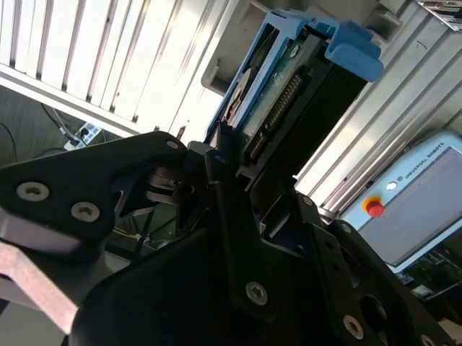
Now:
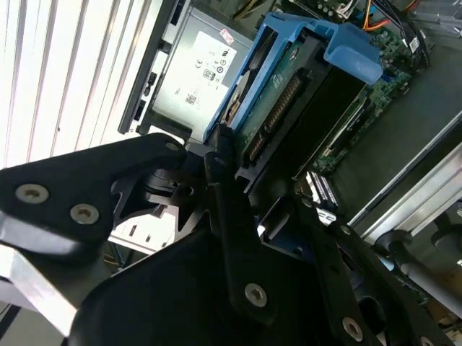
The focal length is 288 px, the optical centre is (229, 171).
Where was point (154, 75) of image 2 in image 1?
out of view
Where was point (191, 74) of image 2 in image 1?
out of view
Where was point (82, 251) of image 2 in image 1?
on the gripper
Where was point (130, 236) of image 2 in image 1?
hidden
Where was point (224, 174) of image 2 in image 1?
on the gripper
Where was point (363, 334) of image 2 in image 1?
on the gripper
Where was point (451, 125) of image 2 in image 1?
out of view
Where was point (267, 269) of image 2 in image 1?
on the gripper
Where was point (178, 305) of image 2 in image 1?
on the gripper
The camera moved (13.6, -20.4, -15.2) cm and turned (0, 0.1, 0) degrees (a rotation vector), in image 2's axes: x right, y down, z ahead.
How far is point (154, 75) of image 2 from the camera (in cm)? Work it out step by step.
In image 1: out of view, so can't triangulate
Depth by eye ≈ 30.1 cm
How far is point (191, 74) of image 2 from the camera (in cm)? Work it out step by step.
In image 1: out of view, so can't triangulate
Depth by eye ≈ 30.8 cm
